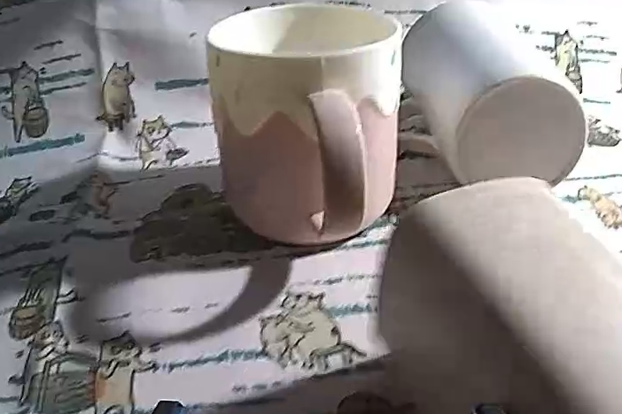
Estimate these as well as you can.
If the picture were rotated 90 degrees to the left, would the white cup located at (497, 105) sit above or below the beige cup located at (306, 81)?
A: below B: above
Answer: B
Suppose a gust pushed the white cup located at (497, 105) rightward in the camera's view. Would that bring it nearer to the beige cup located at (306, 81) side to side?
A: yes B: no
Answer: B
